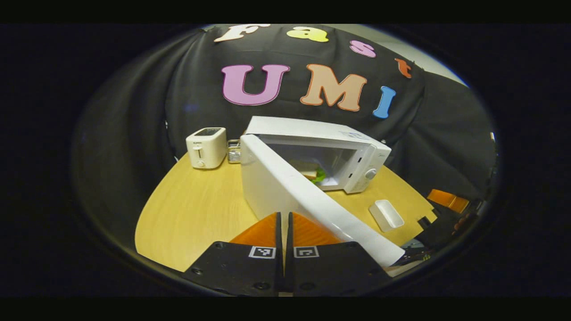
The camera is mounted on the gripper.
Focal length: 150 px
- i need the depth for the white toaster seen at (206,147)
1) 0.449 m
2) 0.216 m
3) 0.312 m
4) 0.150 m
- 1)
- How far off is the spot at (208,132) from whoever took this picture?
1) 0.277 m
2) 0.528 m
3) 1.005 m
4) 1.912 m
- 2)
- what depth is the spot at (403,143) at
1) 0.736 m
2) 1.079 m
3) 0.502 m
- 1)
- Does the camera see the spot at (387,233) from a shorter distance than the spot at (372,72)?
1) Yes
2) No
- 1)
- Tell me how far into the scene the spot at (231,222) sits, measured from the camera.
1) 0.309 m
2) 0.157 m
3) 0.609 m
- 1)
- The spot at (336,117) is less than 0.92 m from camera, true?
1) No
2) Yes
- 2)
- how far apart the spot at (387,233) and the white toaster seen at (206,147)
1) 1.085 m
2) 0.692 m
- 2)
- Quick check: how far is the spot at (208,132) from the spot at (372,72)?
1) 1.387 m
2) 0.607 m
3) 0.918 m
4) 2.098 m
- 3)
